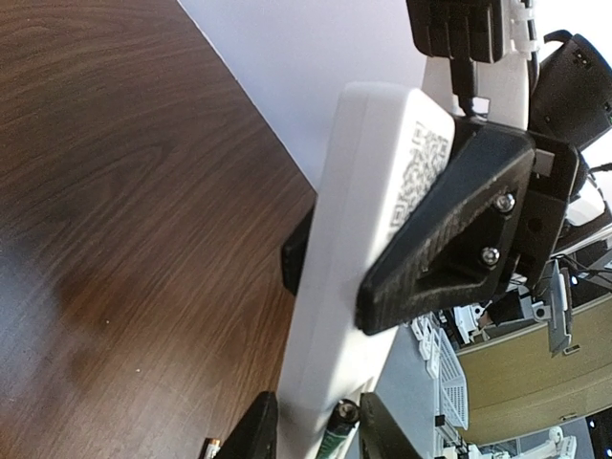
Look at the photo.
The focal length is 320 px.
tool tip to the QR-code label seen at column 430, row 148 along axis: 1.4 centimeters
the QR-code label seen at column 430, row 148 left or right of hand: Right
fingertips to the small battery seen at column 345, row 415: 1.0 centimeters
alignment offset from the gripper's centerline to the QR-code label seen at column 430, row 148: Right: 2.7 centimeters, up: 7.7 centimeters
